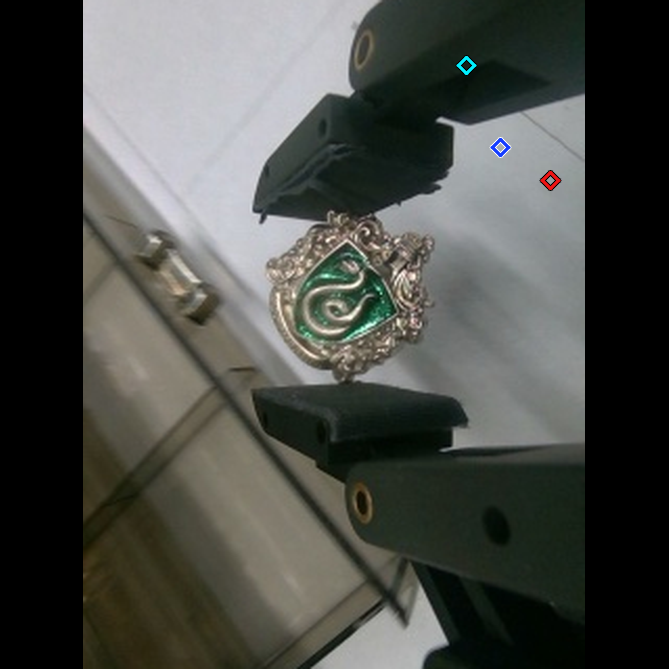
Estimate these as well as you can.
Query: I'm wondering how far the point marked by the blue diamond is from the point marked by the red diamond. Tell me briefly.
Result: Around 17 mm, point to point.
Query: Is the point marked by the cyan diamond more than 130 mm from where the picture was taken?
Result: no
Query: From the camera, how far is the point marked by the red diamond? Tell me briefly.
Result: The depth is 125 mm.
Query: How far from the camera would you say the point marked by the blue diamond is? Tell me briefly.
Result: Around 129 mm.
